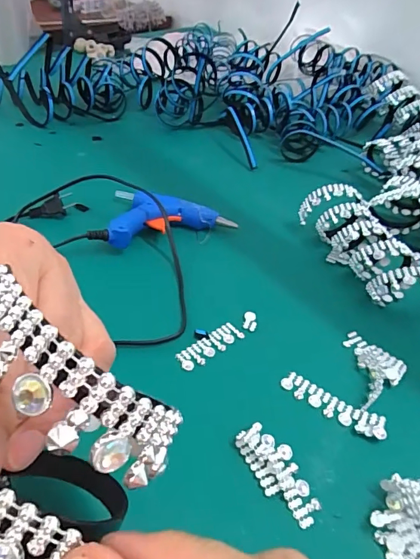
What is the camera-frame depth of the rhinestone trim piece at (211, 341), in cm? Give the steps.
Opposite edges: (179, 364), (255, 313)
True span parallel to the image plane ≈ 8.0 cm
Span in pixels = √((255 − 179)² + (364 − 313)²) = 92 px
Focal length ≈ 430 px
Distance from the camera = focal length × true span ÷ span in pixels = 430 × 8.0 ÷ 92 = 37.4 cm
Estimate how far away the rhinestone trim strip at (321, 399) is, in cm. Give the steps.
Opposite edges: (283, 377), (385, 439)
True span parallel to the image plane ≈ 9.6 cm
Span in pixels = √((385 − 283)² + (439 − 377)²) = 119 px
Distance from the camera = focal length × true span ÷ span in pixels = 430 × 9.6 ÷ 119 = 34.7 cm
